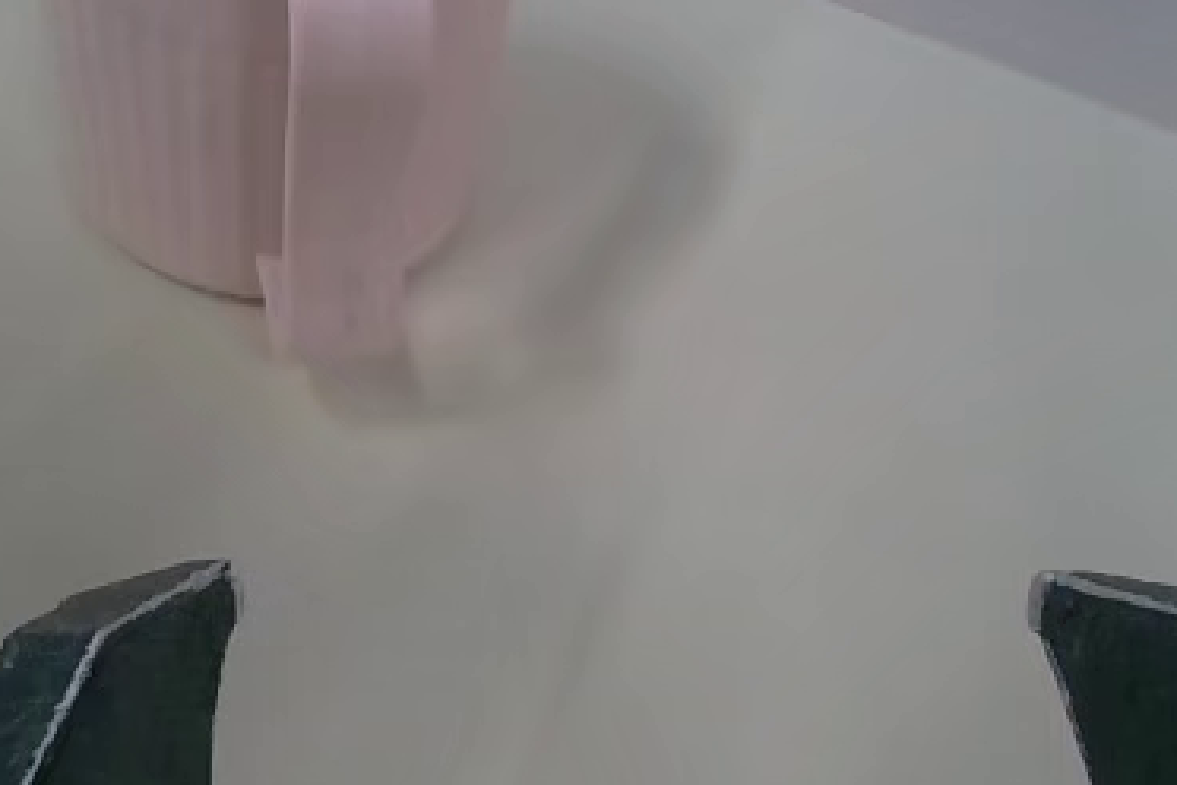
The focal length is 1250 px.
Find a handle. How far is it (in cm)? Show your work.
Position in the image: (343, 93)
Edges: (285, 111), (431, 114)
Span in pixels = sqrt((431 - 285)^2 + (114 - 111)^2) = 146 px
Physical span ≈ 1.8 cm
Distance = focal length * physical span / span in pixels = 1250 * 1.8 / 146 = 15.4 cm
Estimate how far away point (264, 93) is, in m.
0.171
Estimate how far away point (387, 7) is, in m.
0.147
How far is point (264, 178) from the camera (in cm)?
18.5
